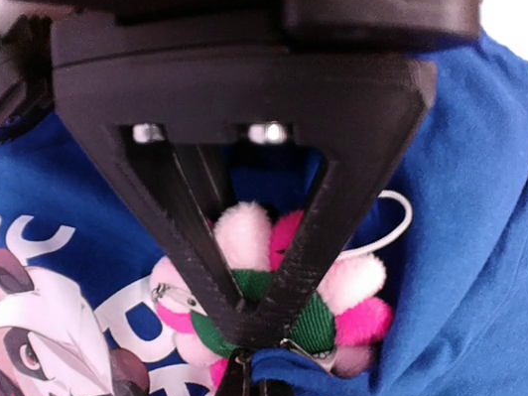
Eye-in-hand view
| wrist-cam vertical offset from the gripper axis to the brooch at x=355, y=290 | up by 3.0 cm |
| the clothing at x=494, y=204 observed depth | 8.8 cm |
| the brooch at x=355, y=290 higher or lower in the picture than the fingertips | higher |
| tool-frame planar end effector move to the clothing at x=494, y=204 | right by 7.6 cm, up by 4.5 cm |
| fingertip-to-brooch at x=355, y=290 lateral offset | right by 2.5 cm |
